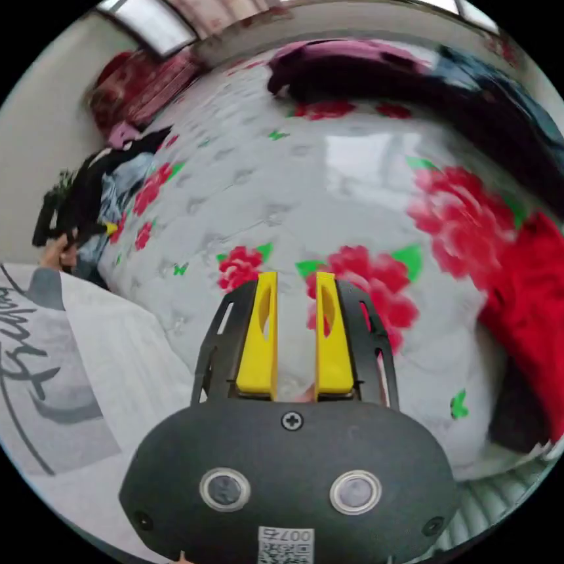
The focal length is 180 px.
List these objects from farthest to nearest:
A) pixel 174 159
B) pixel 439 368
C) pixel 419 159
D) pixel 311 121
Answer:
pixel 174 159, pixel 311 121, pixel 419 159, pixel 439 368

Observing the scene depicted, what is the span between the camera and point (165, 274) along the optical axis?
372 mm

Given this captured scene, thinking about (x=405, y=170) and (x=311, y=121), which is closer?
(x=405, y=170)

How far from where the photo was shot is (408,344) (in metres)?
0.20

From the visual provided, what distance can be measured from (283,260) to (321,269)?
6.2 centimetres

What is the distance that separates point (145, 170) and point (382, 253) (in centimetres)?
91.4

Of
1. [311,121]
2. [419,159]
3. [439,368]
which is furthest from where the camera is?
[311,121]

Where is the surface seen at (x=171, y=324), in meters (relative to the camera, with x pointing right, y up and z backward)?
(-0.226, -0.087, -0.333)

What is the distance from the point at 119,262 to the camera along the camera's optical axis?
48.5cm

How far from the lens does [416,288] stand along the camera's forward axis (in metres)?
0.21

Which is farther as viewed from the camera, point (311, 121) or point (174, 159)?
point (174, 159)

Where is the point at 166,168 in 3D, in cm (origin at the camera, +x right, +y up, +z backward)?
(-43.7, 42.2, -53.4)

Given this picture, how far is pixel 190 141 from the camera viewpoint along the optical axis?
0.53m

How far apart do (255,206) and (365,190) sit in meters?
0.20

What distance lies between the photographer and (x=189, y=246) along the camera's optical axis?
1.196 feet

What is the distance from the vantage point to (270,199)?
0.32 metres

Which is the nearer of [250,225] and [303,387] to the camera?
[303,387]

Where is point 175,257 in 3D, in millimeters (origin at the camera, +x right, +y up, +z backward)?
(-240, 55, -373)

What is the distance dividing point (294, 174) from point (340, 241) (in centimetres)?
16.9

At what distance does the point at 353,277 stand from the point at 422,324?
119 millimetres

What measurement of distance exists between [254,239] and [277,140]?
27.2 centimetres

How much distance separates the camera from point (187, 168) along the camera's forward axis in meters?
0.47

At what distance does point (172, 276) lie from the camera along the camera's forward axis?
1.186 ft
